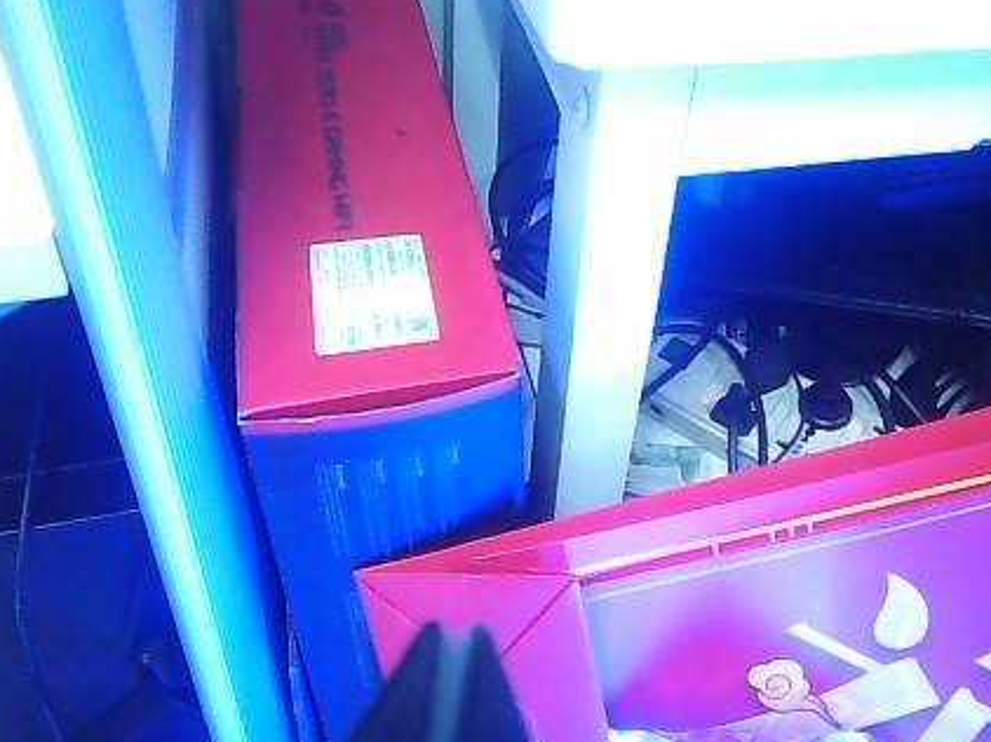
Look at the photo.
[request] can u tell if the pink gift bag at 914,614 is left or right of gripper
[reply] Right.
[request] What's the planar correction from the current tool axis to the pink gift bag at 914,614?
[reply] Right 16.0 centimetres / down 29.3 centimetres.
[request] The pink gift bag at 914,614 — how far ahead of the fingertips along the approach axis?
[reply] ~25.7 centimetres.
